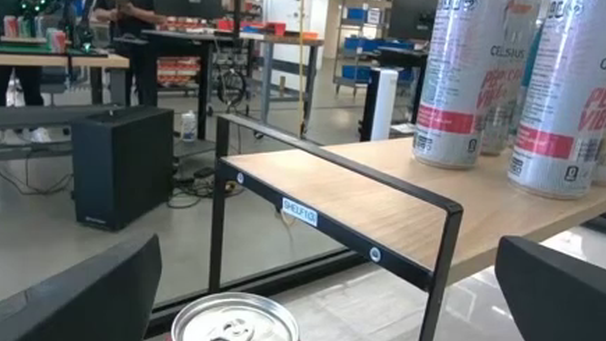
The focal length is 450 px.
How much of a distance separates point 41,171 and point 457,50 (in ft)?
10.476

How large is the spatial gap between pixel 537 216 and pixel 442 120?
112mm

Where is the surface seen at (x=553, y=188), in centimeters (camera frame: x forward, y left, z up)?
(33.2, -18.2, -1.3)

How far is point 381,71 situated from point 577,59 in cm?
243.8

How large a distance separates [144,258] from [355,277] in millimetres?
423

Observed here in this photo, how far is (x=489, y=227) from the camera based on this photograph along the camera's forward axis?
0.281 meters

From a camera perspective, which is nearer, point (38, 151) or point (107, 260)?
point (107, 260)

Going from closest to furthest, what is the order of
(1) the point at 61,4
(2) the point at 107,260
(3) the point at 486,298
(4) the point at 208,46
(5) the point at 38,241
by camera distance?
(2) the point at 107,260, (3) the point at 486,298, (5) the point at 38,241, (1) the point at 61,4, (4) the point at 208,46

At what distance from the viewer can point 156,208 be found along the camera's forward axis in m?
2.717

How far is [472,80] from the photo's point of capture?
366mm

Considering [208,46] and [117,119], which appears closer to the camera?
[117,119]

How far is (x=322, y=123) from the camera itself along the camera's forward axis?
495.2 cm

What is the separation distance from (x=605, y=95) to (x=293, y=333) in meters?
0.278

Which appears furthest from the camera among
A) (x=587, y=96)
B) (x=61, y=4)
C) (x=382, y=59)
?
(x=382, y=59)

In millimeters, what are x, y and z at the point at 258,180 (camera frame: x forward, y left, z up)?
(303, 30, -7)

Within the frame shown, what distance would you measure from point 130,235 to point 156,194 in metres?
0.458

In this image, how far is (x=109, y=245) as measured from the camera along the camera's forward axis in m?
2.145

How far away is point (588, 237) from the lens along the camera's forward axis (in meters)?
0.685

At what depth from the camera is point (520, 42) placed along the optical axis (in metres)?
0.377

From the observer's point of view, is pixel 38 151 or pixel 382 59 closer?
pixel 38 151

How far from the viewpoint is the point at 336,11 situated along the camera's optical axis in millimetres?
5399

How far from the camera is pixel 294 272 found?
46.3cm

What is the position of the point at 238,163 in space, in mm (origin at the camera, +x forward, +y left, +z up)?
(324, 46, 5)
